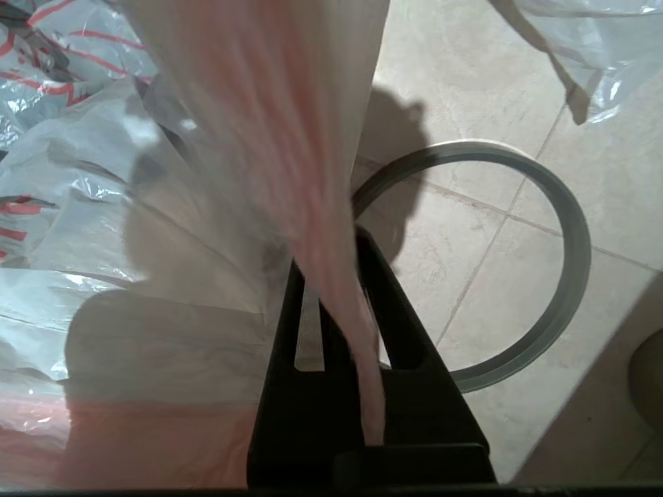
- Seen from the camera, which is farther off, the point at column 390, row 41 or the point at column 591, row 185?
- The point at column 591, row 185
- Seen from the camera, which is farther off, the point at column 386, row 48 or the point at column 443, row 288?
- The point at column 443, row 288
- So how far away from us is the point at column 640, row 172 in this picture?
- 16.2 inches
